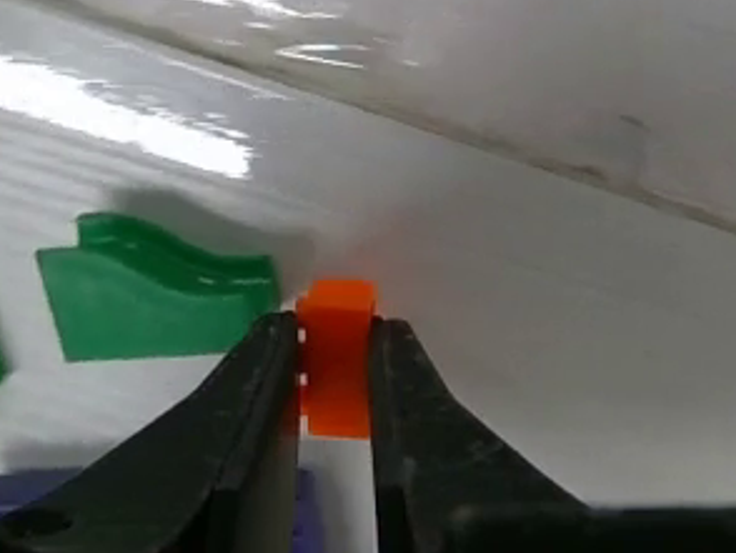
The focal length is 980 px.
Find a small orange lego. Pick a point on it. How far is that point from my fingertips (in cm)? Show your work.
Where the fingertips would meet: at (331, 341), depth ≈ 14.9 cm
Small orange lego: at (339, 306), depth ≈ 14.0 cm
Ahead = object depth − fingertip depth = 14.0 − 14.9 = -0.9 cm
Right of the fingertips ≈ 0.1 cm
Down from the fingertips ≈ -0.6 cm
Straight-line distance = √(ahead² + right² + down²) = √((-0.9)² + 0.1² + (-0.6)²) = 1.1 cm
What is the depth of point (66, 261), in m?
0.16
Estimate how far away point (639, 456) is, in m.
0.16
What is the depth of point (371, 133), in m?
0.15
